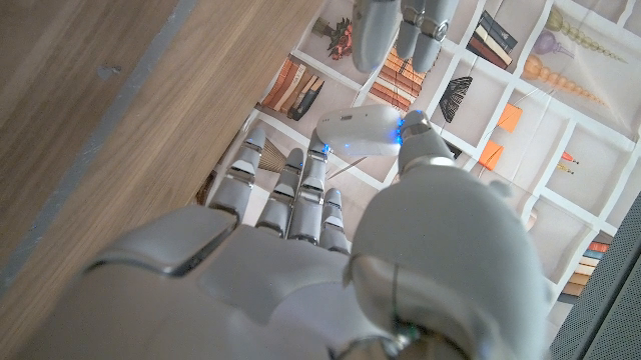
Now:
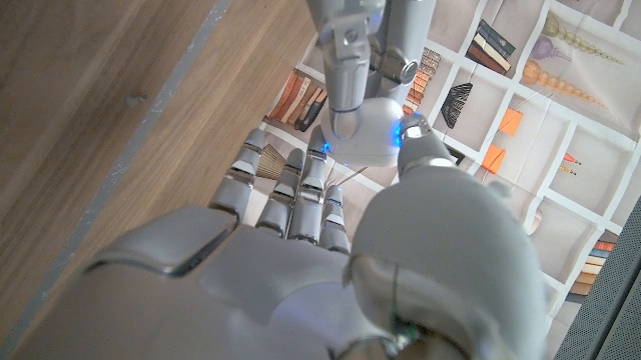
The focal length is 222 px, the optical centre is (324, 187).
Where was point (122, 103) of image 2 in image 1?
[93, 73]
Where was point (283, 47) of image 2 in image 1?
[277, 29]
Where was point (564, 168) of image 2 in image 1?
[561, 167]
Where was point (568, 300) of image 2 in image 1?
[560, 300]
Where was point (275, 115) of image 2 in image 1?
[268, 102]
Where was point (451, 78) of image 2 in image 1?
[450, 70]
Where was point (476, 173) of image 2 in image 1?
[472, 169]
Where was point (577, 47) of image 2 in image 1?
[580, 43]
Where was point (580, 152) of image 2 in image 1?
[578, 151]
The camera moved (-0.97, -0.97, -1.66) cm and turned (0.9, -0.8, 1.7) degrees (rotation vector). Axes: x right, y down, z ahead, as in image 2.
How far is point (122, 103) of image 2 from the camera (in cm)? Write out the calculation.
Same point in image 1: (93, 73)
Lens distortion: small, but non-square pixels can throw off triangulation
Depth ~ 24.6 cm
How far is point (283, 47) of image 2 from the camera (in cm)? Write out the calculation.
Same point in image 1: (277, 29)
Lens distortion: small, but non-square pixels can throw off triangulation
Depth ~ 46.9 cm
